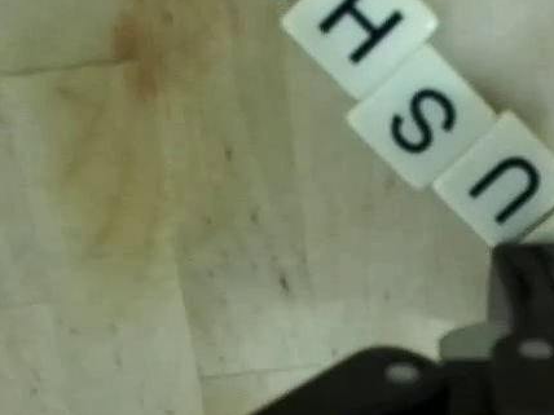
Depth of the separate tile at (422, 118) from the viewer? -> 158 mm.
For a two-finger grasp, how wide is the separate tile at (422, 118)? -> 19 mm.
